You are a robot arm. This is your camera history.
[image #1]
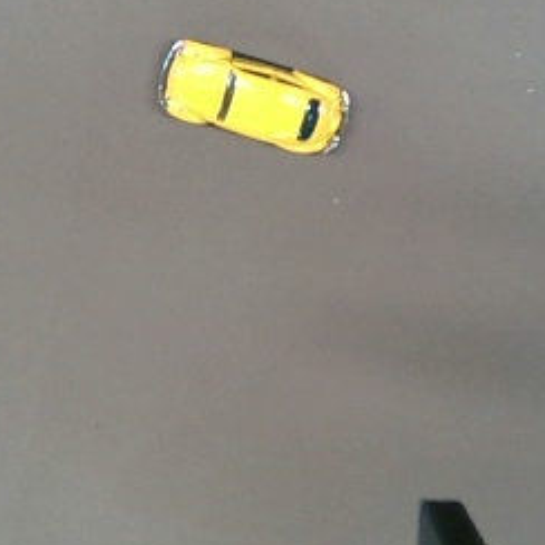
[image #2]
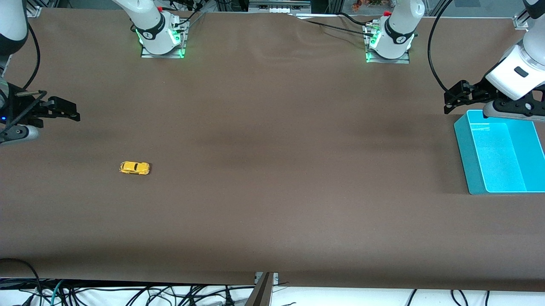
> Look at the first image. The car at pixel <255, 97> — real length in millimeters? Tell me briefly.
114 mm.
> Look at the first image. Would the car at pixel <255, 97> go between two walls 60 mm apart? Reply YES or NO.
YES
